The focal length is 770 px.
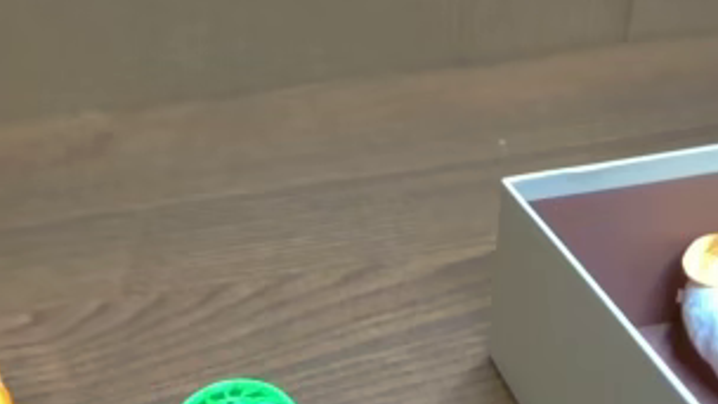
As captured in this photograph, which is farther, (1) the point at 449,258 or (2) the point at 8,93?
(2) the point at 8,93

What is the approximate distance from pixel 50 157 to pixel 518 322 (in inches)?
14.24

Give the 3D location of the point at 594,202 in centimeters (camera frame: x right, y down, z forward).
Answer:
(9.2, 0.0, 32.0)

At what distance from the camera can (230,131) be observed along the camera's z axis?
552 millimetres

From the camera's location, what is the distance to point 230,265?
0.41m

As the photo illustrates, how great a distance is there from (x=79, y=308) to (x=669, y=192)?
281 millimetres

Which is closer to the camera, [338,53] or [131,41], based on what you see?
[131,41]

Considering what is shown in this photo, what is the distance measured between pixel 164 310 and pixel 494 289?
164mm

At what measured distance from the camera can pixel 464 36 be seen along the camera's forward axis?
632mm

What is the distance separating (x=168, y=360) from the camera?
0.35 meters

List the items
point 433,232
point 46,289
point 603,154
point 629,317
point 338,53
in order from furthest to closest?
point 338,53, point 603,154, point 433,232, point 46,289, point 629,317

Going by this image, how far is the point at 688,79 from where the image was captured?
60.0 cm

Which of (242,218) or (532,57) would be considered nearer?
(242,218)

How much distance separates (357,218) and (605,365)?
0.724ft

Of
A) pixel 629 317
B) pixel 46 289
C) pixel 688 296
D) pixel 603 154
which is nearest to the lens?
pixel 688 296

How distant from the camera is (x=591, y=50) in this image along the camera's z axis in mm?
653

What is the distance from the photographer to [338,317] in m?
0.38

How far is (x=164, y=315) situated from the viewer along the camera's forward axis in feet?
1.25

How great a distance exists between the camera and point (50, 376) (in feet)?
1.12

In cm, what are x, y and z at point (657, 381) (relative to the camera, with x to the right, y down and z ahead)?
(8.0, 4.8, 22.0)

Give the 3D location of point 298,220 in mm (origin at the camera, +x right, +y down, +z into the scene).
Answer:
(-36, 11, 449)

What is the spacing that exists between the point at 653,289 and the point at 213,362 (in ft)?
0.65

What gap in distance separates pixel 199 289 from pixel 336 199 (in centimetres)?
11.1
